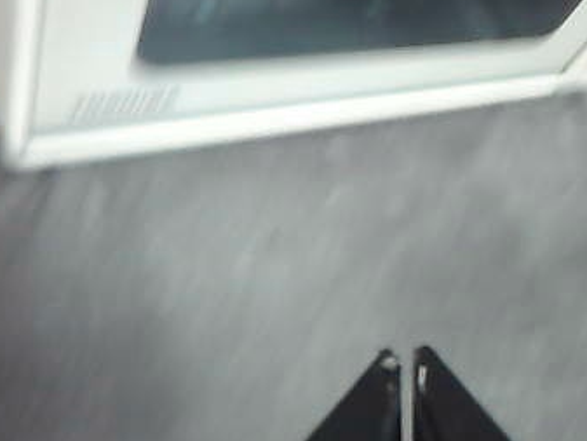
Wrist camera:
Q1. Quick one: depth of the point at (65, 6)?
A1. I'd estimate 258 mm.

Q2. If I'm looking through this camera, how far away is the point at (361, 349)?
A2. Depth: 363 mm.

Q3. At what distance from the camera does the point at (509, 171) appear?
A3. Close to 452 mm.

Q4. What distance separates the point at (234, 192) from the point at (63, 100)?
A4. Close to 104 mm.

